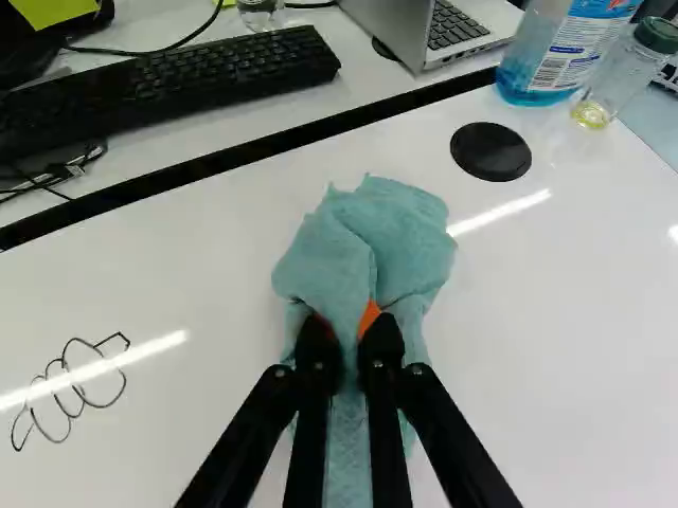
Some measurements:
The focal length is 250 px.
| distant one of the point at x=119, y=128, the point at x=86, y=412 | point at x=119, y=128 |
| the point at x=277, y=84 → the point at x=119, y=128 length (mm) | 191 |
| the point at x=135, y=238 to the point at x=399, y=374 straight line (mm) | 277 |
